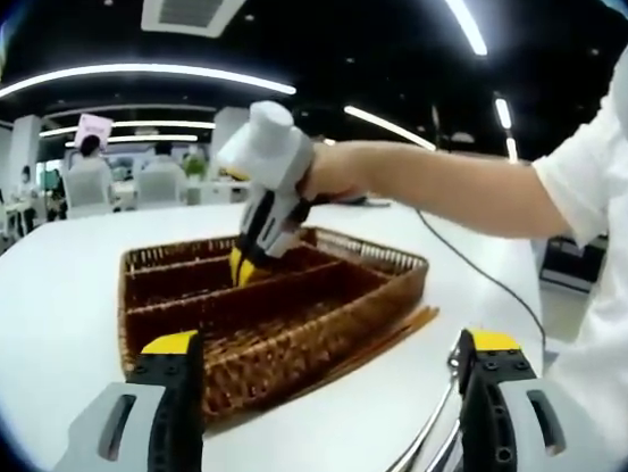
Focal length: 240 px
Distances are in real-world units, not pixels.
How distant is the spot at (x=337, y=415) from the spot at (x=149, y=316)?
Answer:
The distance separating the spot at (x=149, y=316) and the spot at (x=337, y=415) is roughly 15.7 cm.
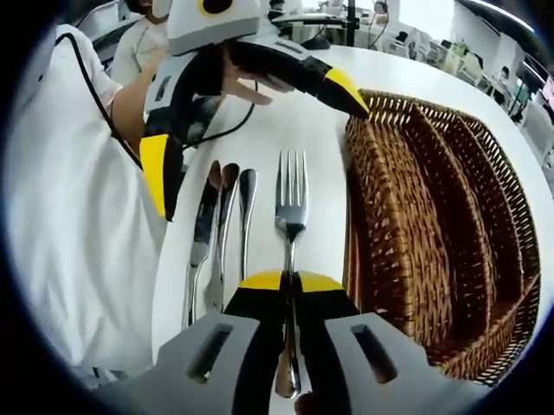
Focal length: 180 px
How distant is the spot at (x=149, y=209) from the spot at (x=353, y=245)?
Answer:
The distance separating the spot at (x=353, y=245) and the spot at (x=149, y=209) is roughly 22.1 cm.
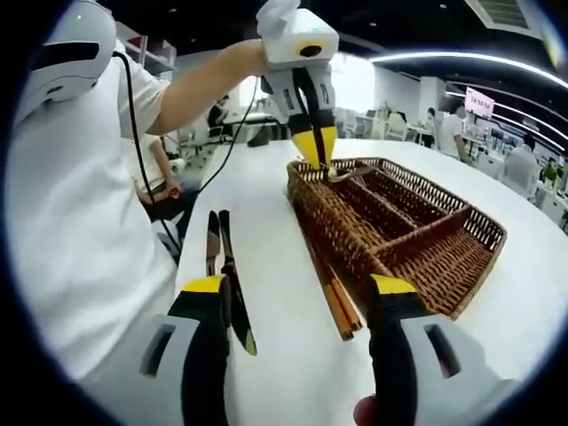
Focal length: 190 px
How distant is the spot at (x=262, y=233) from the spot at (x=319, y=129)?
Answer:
The distance separating the spot at (x=319, y=129) and the spot at (x=262, y=233) is roughly 15.6 cm.
